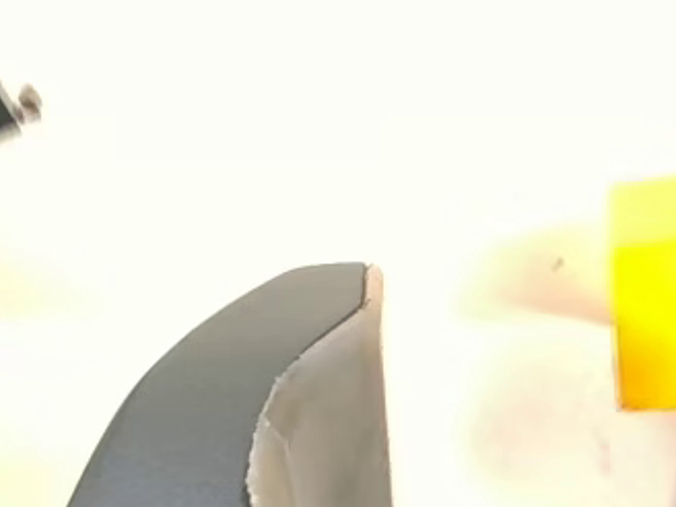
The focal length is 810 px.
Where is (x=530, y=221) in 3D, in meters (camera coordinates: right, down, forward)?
(0.049, -0.008, 0.204)

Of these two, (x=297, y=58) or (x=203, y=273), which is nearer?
(x=297, y=58)

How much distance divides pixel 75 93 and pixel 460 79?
0.343 feet

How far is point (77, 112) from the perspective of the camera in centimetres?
22.8

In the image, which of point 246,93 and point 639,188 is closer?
point 639,188

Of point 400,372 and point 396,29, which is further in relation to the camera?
point 400,372

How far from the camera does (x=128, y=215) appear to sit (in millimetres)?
237

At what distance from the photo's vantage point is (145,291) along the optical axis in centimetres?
24.5

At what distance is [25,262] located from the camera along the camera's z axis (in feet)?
0.83

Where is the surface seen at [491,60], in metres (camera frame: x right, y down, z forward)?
(0.036, -0.045, 0.193)

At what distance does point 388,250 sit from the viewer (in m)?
0.22

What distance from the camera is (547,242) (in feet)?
0.67

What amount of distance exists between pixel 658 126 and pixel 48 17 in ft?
0.51

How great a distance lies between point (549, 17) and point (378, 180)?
5.7cm

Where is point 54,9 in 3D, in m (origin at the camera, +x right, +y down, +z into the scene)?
(-0.073, -0.062, 0.219)

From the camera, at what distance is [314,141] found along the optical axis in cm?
21.3

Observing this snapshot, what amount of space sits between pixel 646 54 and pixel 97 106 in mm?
141

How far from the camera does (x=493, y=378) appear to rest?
0.22 metres

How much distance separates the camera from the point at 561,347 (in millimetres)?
215

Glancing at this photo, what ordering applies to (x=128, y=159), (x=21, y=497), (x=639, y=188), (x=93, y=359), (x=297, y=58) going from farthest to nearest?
(x=21, y=497) → (x=93, y=359) → (x=128, y=159) → (x=297, y=58) → (x=639, y=188)

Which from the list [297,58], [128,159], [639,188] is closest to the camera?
[639,188]

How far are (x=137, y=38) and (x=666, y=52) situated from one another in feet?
0.42

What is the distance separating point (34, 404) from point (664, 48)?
0.22 metres
